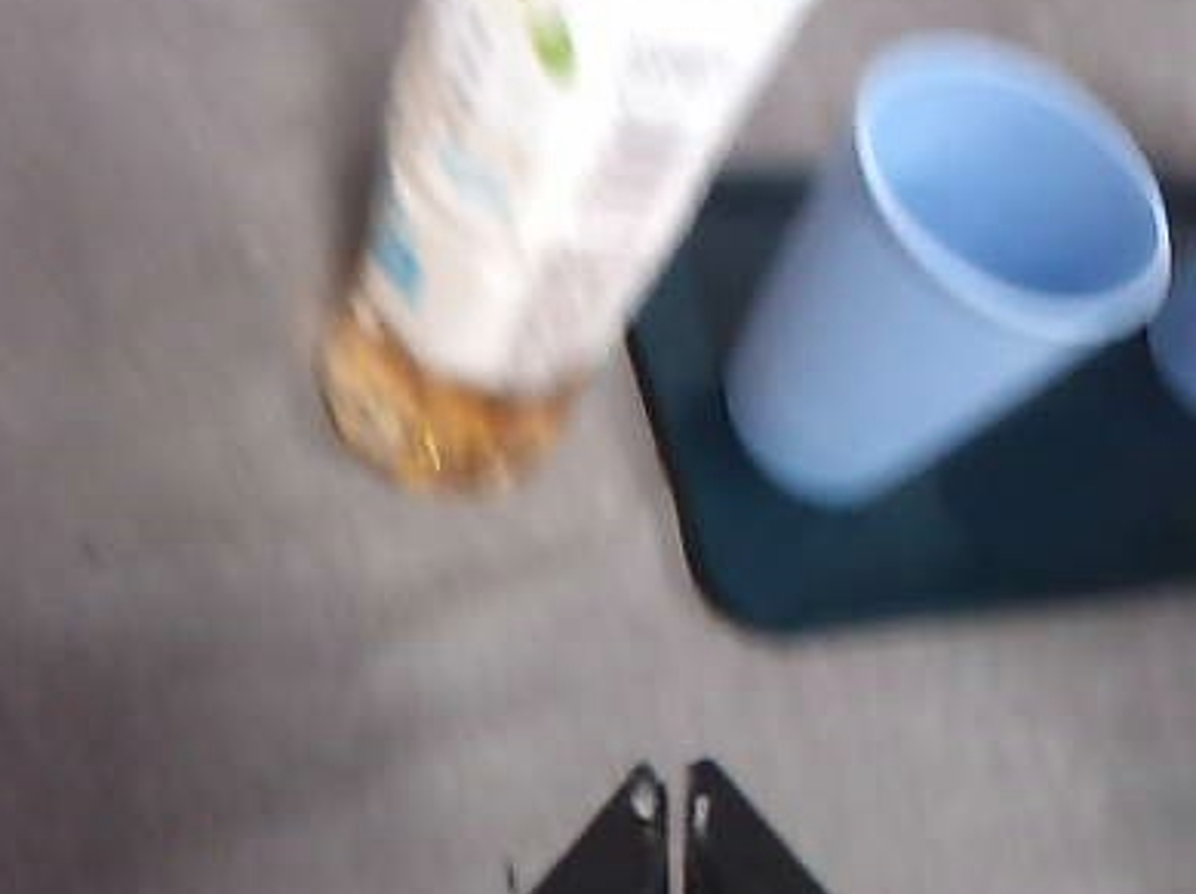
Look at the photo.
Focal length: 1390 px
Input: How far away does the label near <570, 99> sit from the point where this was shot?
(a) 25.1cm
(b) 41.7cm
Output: (a) 25.1cm
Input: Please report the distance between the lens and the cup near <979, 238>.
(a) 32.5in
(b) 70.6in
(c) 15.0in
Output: (c) 15.0in
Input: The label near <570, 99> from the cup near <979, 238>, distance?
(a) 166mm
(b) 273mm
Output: (a) 166mm
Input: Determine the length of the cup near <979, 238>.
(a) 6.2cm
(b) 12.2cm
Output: (b) 12.2cm
